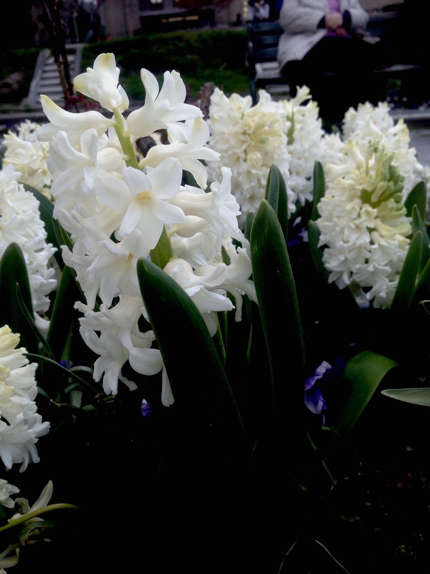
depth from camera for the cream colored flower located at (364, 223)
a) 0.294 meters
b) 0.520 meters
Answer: b
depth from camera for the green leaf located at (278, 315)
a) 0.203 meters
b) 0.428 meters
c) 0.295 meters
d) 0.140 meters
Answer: b
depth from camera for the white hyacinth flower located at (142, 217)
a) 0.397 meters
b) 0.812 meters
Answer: a
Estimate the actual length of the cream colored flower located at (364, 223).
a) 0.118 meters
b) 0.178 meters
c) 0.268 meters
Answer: a
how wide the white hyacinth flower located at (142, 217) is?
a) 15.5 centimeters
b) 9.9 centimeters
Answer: b
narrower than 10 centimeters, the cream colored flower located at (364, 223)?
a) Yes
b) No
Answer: a
